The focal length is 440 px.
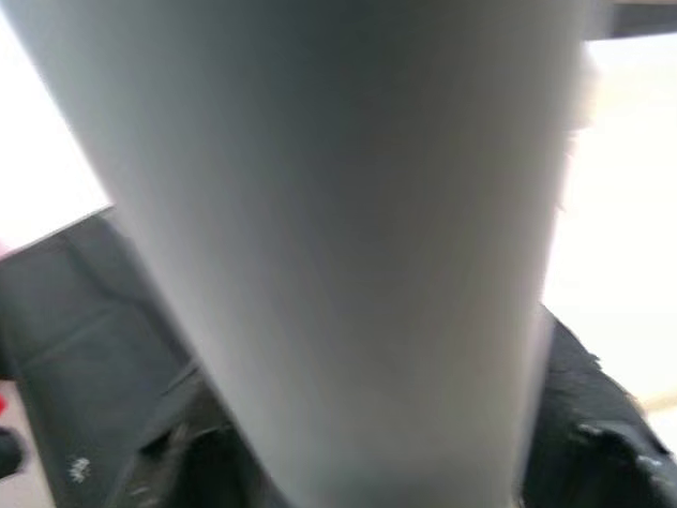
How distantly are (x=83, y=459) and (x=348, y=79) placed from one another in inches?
10.18

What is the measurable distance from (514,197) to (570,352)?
0.118ft

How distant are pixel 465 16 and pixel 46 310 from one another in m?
0.374

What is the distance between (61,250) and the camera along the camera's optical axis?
0.382 m

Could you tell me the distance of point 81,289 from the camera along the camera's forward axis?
336 mm

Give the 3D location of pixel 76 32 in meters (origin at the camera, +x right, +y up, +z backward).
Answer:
(-0.023, 0.020, -0.038)

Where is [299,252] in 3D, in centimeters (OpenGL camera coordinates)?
(-0.4, 0.0, -4.7)

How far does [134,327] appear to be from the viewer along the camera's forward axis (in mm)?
297

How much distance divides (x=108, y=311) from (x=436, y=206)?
1.070ft

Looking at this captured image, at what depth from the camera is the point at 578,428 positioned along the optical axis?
57 mm

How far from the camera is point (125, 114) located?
4.2 centimetres

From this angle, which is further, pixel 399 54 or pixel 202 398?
pixel 202 398

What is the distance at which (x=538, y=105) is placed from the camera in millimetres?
41

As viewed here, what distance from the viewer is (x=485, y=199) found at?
4.3 centimetres

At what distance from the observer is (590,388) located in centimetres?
6.1

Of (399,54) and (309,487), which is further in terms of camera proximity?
(309,487)

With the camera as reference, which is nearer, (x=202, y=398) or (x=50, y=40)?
(x=50, y=40)

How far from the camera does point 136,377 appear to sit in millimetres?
262

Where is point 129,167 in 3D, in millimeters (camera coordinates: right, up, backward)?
(-23, 9, -47)
